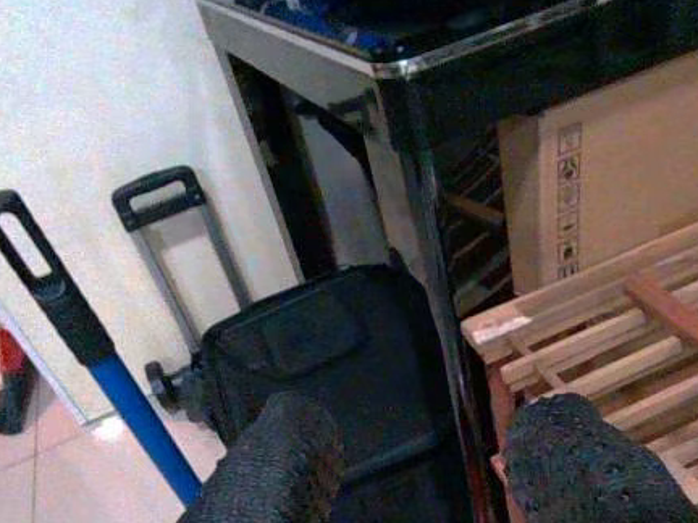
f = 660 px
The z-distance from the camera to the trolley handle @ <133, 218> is 109.6 cm.
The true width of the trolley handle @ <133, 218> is 7.2 cm.
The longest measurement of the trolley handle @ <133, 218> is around 14.1 cm.
